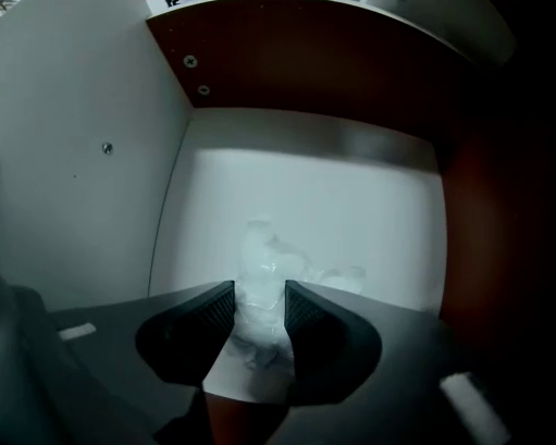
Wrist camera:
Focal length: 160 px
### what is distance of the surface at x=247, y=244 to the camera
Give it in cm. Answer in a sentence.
The camera is separated from the surface at x=247, y=244 by 12.1 centimeters.

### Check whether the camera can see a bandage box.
nope

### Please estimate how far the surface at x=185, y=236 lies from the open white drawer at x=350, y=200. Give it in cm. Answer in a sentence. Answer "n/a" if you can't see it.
The segment joining the surface at x=185, y=236 and the open white drawer at x=350, y=200 has a length of 13.8 centimeters.

